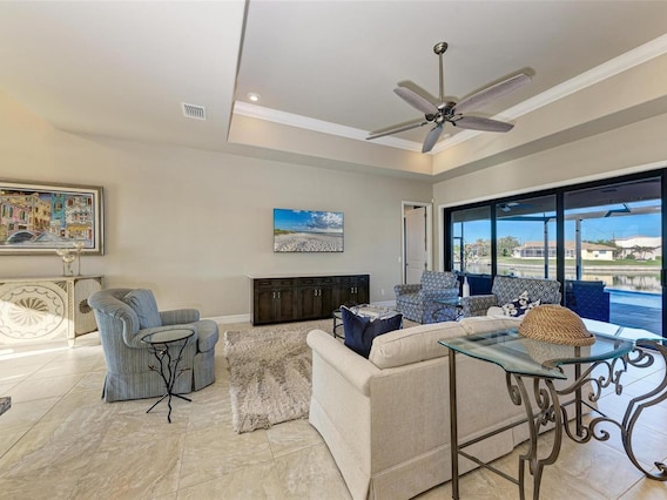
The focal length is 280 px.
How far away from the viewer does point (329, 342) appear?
6.11ft

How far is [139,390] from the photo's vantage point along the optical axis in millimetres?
2519

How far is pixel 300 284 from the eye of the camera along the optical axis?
16.7 ft

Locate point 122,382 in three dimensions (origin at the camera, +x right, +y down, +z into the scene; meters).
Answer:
(-1.84, 1.15, 2.49)

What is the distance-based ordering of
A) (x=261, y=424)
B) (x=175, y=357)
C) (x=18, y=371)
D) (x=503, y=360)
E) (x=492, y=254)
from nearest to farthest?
(x=503, y=360) < (x=261, y=424) < (x=175, y=357) < (x=18, y=371) < (x=492, y=254)

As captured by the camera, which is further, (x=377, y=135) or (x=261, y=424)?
(x=377, y=135)

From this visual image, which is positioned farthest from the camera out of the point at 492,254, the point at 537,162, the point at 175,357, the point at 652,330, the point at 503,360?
the point at 492,254

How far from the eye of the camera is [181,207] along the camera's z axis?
4.72 metres

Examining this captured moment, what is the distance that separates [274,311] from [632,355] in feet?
17.2

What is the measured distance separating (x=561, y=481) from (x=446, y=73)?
13.3 ft

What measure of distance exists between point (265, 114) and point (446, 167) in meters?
3.64

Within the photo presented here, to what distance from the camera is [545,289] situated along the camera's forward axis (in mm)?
3676

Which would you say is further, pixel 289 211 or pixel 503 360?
pixel 289 211

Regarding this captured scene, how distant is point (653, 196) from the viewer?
365 cm

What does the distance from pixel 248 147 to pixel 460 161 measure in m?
3.92

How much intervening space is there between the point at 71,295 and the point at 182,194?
2.03 m

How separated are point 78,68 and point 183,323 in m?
2.71

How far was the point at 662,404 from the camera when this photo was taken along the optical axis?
2.40 m

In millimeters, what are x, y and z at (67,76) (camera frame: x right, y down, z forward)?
(-2663, -1732, 2866)

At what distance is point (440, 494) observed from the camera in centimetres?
156

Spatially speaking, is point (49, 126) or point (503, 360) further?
point (49, 126)

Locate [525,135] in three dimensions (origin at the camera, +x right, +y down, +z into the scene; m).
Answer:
(2.94, -1.75, 4.34)

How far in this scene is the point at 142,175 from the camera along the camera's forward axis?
4513 mm
